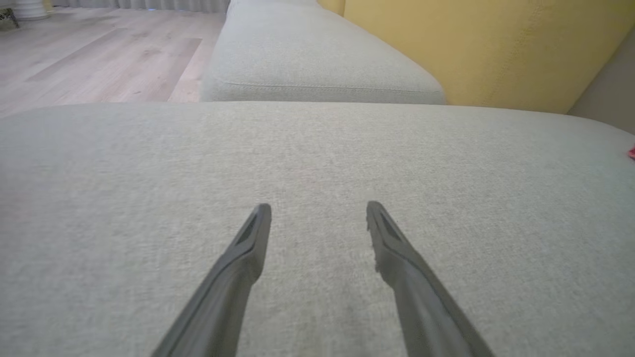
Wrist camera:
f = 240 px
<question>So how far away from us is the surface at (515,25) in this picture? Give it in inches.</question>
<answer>Relative to the camera, the surface at (515,25) sits at a depth of 17.8 in.</answer>
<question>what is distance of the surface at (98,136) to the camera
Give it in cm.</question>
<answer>From where the picture was taken, the surface at (98,136) is about 21.8 cm away.</answer>
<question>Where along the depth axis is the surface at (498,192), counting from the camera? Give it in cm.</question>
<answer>Relative to the camera, the surface at (498,192) sits at a depth of 20.0 cm.</answer>
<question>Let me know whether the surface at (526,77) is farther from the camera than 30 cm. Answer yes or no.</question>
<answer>Yes</answer>
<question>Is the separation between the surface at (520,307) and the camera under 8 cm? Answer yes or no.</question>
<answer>No</answer>
